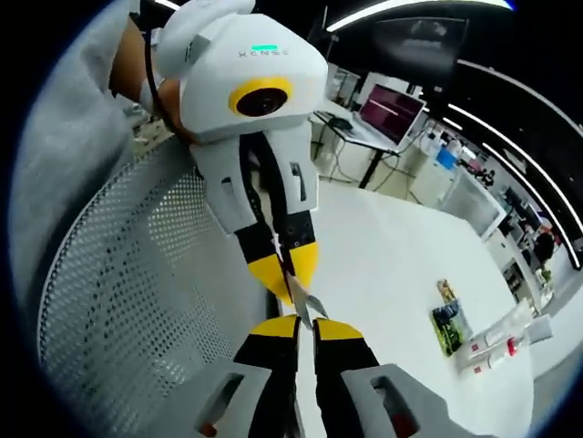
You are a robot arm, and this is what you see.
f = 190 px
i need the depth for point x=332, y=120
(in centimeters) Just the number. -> 61.2
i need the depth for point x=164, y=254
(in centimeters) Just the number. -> 10.3
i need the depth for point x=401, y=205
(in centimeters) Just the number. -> 60.3
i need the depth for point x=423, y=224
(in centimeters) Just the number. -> 57.1
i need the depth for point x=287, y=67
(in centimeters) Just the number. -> 5.2
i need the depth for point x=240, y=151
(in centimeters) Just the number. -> 10.6
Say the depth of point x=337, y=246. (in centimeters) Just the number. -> 37.0
